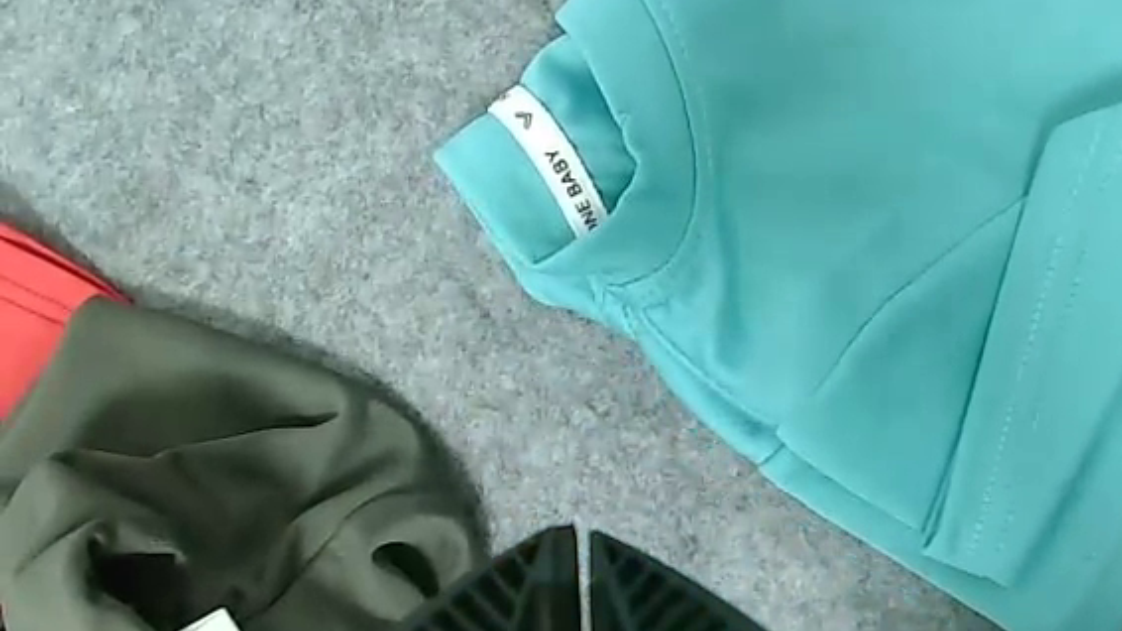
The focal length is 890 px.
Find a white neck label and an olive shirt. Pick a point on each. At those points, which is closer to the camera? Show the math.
White neck label: at (546, 159), depth ≈ 21.7 cm
Olive shirt: at (201, 459), depth ≈ 25.0 cm
Comparison: 21.7 < 25.0
Answer: white neck label
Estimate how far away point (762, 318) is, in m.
0.229
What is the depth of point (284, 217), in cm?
26.7
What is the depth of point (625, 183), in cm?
22.0
